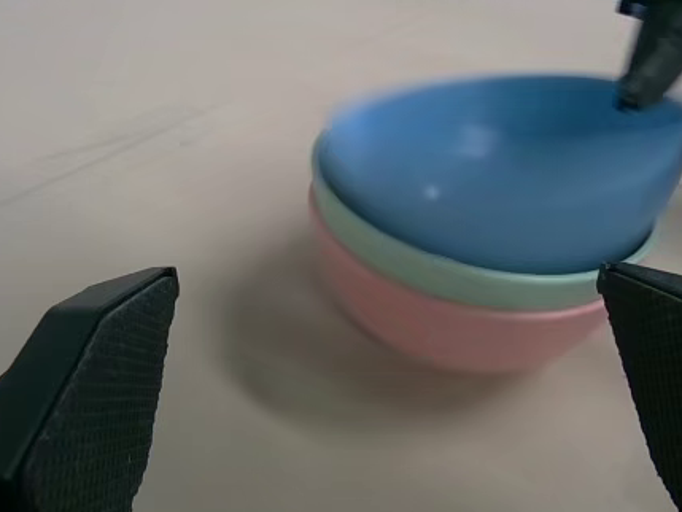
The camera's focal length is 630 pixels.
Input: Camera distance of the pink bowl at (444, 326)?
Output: ~213 mm
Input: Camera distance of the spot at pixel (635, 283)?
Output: ~92 mm
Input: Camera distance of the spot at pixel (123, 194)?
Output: ~347 mm
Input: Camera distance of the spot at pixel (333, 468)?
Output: ~216 mm
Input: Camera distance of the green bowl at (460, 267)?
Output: ~200 mm
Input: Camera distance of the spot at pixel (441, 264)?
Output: ~201 mm
